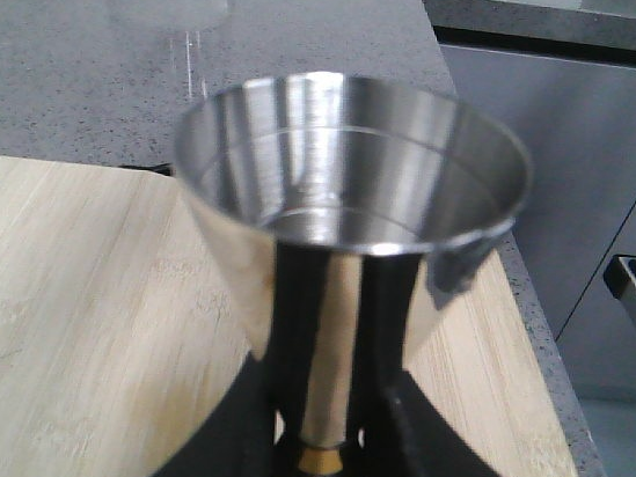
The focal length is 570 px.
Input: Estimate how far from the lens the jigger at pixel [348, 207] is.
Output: Somewhere near 11.6 cm.
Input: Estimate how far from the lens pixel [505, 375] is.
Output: Somewhere near 22.2 cm.
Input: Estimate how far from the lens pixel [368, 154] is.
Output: Somewhere near 11.0 cm.
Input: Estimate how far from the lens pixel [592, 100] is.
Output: Somewhere near 78.0 cm.
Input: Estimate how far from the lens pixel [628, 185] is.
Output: Somewhere near 87.4 cm.
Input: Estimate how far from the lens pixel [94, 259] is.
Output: Somewhere near 24.3 cm.
